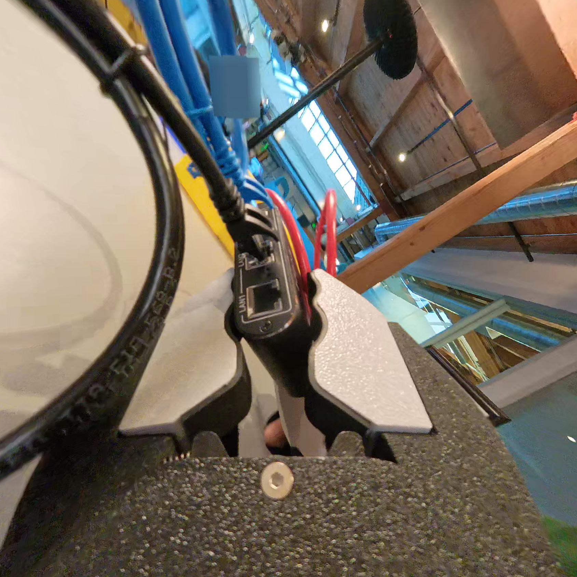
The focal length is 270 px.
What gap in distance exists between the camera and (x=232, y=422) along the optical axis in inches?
2.95

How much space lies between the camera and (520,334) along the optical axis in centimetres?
344.0

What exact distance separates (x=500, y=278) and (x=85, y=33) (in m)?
4.073

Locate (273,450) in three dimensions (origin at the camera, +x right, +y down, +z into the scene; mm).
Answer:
(-13, 125, 208)

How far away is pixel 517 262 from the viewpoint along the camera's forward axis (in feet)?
11.095

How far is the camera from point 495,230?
4.195m

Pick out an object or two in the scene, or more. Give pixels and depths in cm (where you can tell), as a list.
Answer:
- yellow bin (195, 193): 47.2 cm
- red cord (298, 236)
- black cord (220, 193)
- white table (40, 232): 15.1 cm
- black switch (280, 348): 9.4 cm

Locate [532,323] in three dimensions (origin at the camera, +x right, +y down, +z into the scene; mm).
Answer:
(2887, 429, 3383)

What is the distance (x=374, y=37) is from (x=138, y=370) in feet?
6.490

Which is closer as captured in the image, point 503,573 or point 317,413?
point 503,573

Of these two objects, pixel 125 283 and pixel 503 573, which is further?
pixel 125 283

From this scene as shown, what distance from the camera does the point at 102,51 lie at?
0.166 feet

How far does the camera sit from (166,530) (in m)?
0.042

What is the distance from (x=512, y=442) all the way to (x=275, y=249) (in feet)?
7.861

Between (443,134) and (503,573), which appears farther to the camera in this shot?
(443,134)

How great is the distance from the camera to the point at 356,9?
3887mm

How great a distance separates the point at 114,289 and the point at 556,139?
2.358m

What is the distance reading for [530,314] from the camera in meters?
2.679
